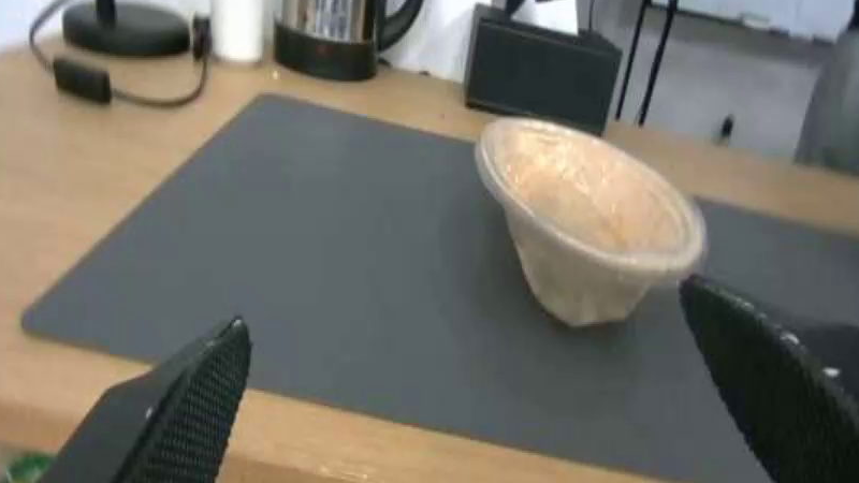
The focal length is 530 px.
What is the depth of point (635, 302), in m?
0.333
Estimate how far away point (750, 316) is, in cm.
9.7
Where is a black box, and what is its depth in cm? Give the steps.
Pixel: (527, 70)
Edge pixels: (468, 54), (613, 86)
Span in pixels = sqrt((613 - 468)^2 + (86 - 54)^2) = 148 px
Actual span ≈ 20.2 cm
Depth = focal length * actual span / span in pixels = 530 * 20.2 / 148 = 72.3 cm
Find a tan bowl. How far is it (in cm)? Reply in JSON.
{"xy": [602, 218], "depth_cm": 42.5}
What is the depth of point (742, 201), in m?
0.647
